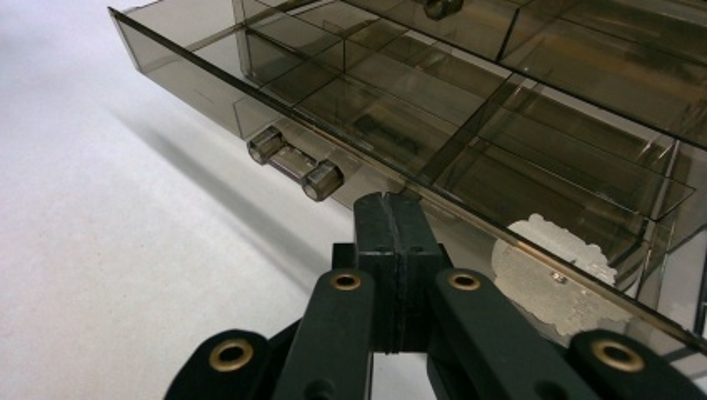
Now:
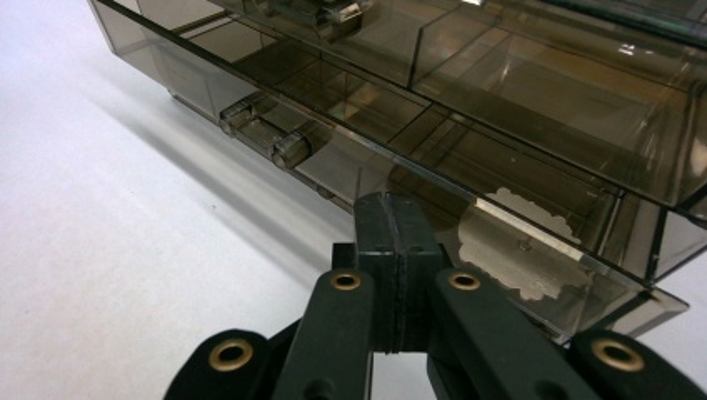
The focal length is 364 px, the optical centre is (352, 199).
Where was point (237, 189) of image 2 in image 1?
hidden
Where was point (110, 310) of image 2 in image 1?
[212, 250]
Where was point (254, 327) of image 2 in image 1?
hidden
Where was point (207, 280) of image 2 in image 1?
[294, 230]
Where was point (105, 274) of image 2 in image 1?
[204, 220]
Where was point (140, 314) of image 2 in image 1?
[239, 254]
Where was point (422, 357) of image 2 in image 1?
hidden
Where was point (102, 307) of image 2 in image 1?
[205, 247]
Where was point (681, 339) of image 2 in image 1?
out of view
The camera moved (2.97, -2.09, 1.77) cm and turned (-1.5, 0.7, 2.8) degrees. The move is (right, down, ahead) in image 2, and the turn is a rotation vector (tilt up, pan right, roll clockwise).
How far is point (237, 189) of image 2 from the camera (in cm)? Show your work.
In image 1: hidden, so can't triangulate
Estimated depth: about 17.3 cm
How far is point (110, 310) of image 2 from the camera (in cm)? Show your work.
In image 1: (212, 250)
Lens distortion: small
Without the rotation = (212, 250) rotated by (1.5, -0.7, -2.8) degrees = (210, 247)
Shift in x = 210 - 110 = 100 px
Pixels from centre = 210 - 352 = -142 px
Depth = (focal length * move right - pixels from centre * move ahead) / shift = (364 * 2.97 - (-142) * 1.77) / 100 = (1081.08 - (-251.34)) / 100 = 1332.42 / 100 = 13.3 cm
